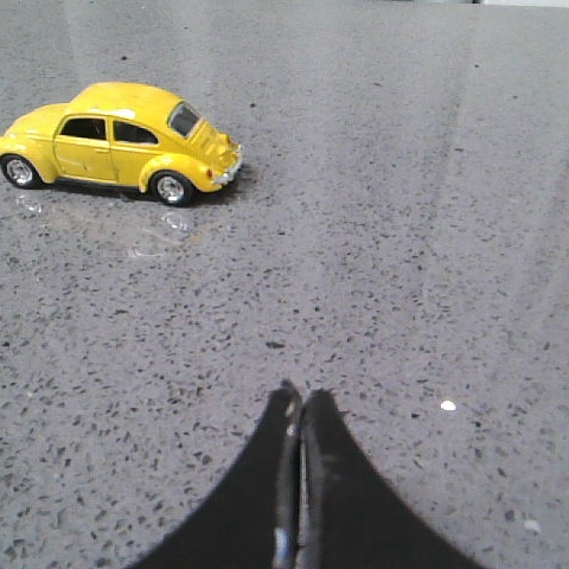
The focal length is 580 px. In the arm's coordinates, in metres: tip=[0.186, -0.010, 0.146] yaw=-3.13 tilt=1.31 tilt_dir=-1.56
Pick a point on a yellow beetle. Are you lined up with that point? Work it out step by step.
Yellow beetle: pixel (134, 135)
Spot straight below the gripper: (302, 538)
Gap right in the image ≈ -0.068 m
Gap up in the image ≈ 0.158 m
Image right, in the arm's axes = (cos(yaw), sin(yaw)) = (cos(-3.13), sin(-3.13)) = (-1.000, -0.012)
Image up, in the arm's axes = (-sin(yaw), cos(yaw)) = (0.012, -1.000)
Move = gap right × image right + gap up × image up = -0.068 × (-1.000, -0.012) + 0.158 × (0.012, -1.000) = (0.070, -0.157) m
Goal = tip + move = (0.186, -0.010) + (0.070, -0.157) = (0.256, -0.167) m
Length of the move = √(0.070² + (-0.157)²) = 0.172 m
Lined up (within 0.02 m)? 0.172 ≥ 0.02, so no
